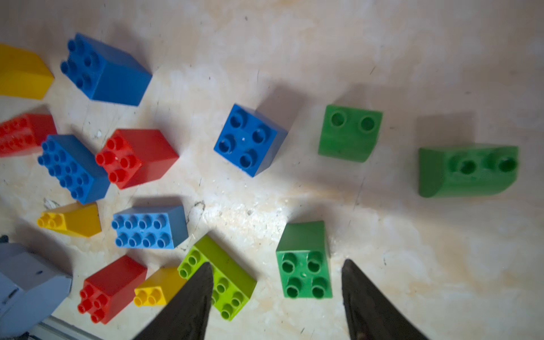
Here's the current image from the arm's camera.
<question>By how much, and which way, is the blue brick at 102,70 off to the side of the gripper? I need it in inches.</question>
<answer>Left by 4.9 in</answer>
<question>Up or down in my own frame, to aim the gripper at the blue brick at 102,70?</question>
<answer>Up</answer>
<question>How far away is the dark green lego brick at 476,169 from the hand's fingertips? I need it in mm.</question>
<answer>114 mm</answer>
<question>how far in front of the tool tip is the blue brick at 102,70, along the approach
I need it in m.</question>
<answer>0.087 m</answer>
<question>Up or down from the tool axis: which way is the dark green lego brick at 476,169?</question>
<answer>Up</answer>
